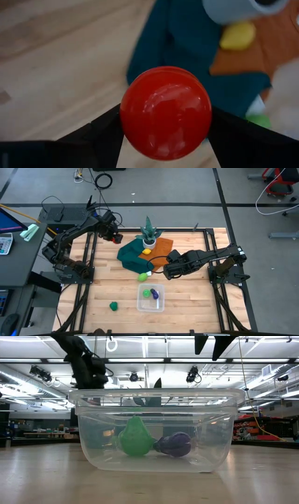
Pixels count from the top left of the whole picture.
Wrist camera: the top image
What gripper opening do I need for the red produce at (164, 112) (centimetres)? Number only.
5.1
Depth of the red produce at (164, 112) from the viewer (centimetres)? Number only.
7.6
